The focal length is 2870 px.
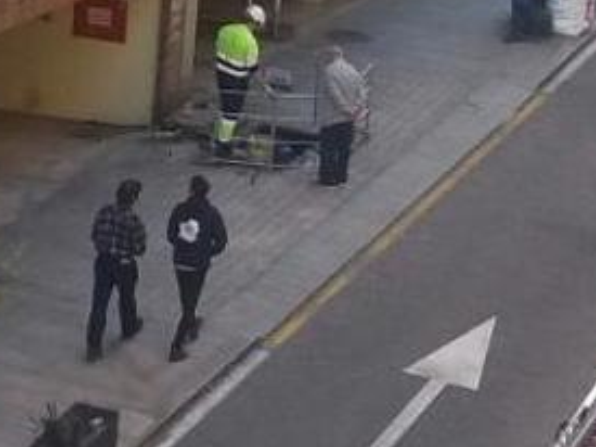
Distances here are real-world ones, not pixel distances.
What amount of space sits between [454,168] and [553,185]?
3.62 ft

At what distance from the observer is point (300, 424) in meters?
23.9

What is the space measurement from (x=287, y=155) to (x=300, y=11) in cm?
679

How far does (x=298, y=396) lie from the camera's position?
24.6m

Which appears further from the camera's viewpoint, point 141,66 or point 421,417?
point 141,66

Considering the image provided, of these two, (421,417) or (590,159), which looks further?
(590,159)

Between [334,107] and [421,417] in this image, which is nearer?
[421,417]

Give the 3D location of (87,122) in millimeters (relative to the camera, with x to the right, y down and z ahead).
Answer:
(-2327, -1118, 31768)

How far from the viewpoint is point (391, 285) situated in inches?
1085

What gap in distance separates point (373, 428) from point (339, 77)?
6.81 meters

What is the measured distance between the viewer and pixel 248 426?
78.1ft

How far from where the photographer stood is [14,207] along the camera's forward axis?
93.5 feet

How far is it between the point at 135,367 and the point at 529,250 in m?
5.75

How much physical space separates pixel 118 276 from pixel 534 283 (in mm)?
5169

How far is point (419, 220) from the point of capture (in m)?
29.6

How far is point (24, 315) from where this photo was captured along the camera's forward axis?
25584 millimetres

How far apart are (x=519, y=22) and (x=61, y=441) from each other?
16890 millimetres

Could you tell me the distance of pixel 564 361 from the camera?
25.9 metres

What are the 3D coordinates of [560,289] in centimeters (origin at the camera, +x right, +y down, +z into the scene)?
(251, 63, 2780)

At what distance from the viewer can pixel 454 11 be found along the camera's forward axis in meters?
38.6

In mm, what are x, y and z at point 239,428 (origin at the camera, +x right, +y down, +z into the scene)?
(-483, 1691, 23740)
